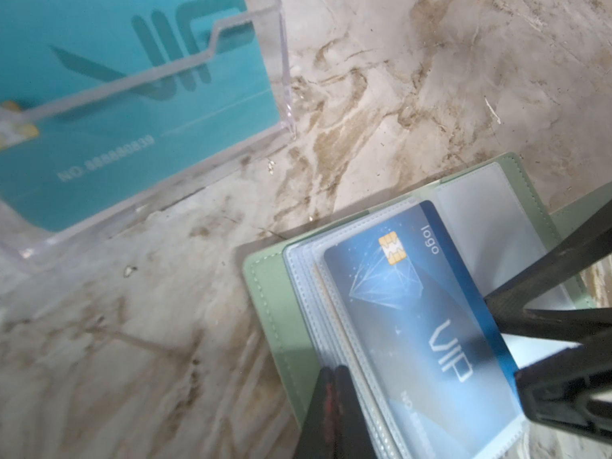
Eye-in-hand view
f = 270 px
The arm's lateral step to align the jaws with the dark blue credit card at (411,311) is 1.2 inches to the right.
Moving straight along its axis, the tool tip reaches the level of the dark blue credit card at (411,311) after 0.7 inches.
